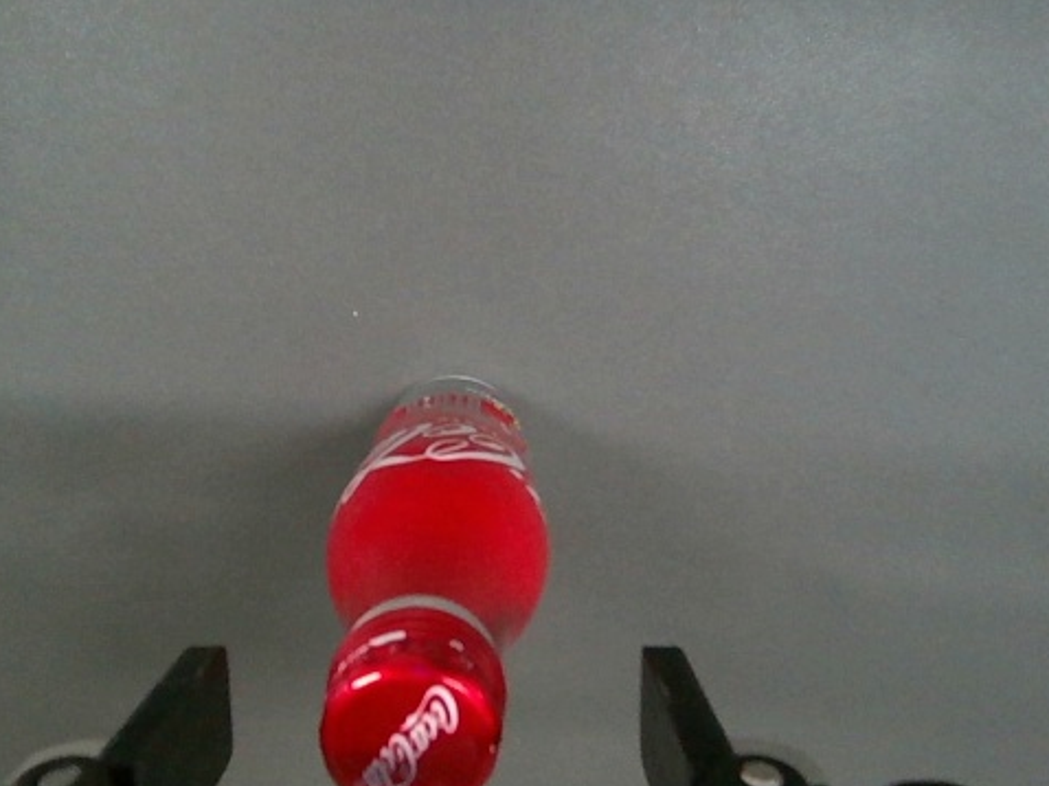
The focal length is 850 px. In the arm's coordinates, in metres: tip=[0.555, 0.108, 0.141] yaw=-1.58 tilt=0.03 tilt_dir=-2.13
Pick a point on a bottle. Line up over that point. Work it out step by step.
Bottle: pixel (435, 539)
Where the gripper would land: (424, 673)
Gap right in the image ≈ 0.003 m
Gap up in the image ≈ 0.021 m
Image right, in the arm's axes = (cos(yaw), sin(yaw)) = (cos(-1.58), sin(-1.58)) = (-0.009, -1.000)
Image up, in the arm's axes = (-sin(yaw), cos(yaw)) = (1.000, -0.009)
Move = gap right × image right + gap up × image up = 0.003 × (-0.009, -1.000) + 0.021 × (1.000, -0.009) = (0.021, -0.003) m
New position = tip + move = (0.555, 0.108) + (0.021, -0.003) = (0.576, 0.105) m
Length of the move = √(0.021² + (-0.003)²) = 0.021 m
Lined up before moving (within 0.02 m)? 0.021 ≥ 0.02, so no
